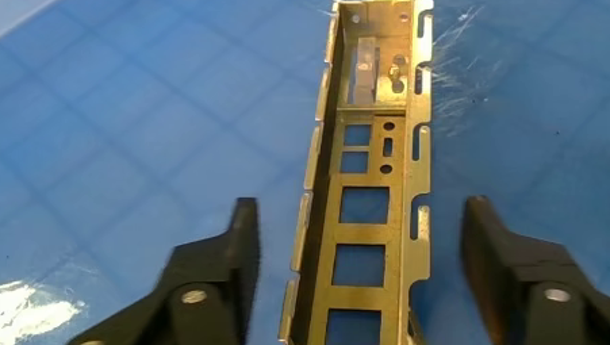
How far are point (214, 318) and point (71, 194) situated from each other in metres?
0.119

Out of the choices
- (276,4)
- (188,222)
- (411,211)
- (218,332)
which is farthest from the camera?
(276,4)

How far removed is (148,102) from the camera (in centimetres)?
22.9

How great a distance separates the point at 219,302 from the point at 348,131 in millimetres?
94

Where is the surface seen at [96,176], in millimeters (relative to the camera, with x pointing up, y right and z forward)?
(-2, -73, 211)

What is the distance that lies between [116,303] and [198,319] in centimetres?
7.8

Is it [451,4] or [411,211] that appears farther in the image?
[451,4]

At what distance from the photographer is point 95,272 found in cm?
18.6

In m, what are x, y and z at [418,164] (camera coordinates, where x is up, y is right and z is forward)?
(0.002, 0.031, 0.160)

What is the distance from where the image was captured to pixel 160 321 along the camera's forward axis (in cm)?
11.6

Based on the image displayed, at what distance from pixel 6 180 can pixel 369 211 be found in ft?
0.445

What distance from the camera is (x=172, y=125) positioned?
0.220 m

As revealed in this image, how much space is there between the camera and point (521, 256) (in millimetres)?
129

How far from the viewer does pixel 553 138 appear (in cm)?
18.5

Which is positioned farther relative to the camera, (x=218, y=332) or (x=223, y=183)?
(x=223, y=183)

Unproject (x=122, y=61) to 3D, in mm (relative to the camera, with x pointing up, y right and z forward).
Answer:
(45, -75, 247)

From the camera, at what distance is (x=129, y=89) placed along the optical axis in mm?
236

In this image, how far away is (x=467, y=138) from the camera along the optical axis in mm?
191

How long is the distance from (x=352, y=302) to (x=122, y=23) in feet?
0.558

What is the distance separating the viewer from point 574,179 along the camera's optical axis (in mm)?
175

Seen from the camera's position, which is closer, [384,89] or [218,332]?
[218,332]

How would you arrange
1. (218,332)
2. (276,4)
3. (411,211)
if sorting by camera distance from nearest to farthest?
(218,332) < (411,211) < (276,4)

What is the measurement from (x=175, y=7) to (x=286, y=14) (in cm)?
5.2
